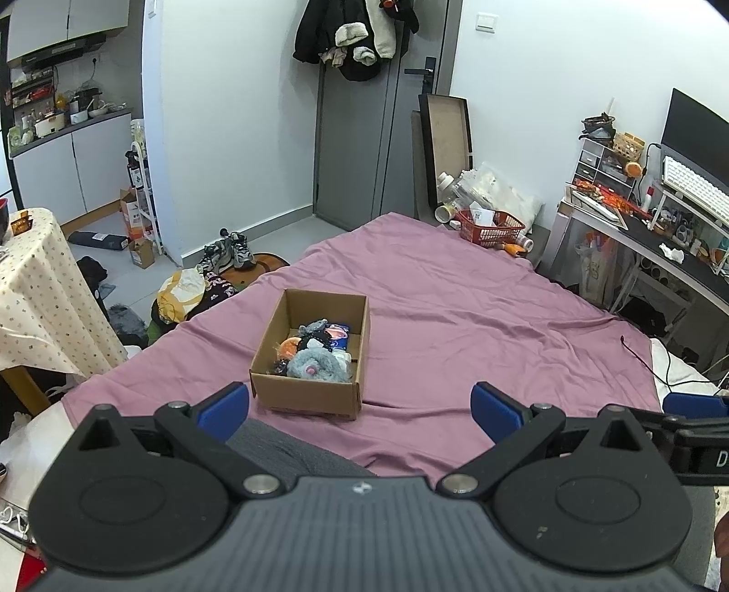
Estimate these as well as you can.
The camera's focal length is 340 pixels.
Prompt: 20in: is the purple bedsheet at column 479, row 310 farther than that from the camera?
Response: yes

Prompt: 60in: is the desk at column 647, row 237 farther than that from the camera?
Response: no

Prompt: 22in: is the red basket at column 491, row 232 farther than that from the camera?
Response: yes

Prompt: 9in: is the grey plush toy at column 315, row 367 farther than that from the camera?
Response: yes

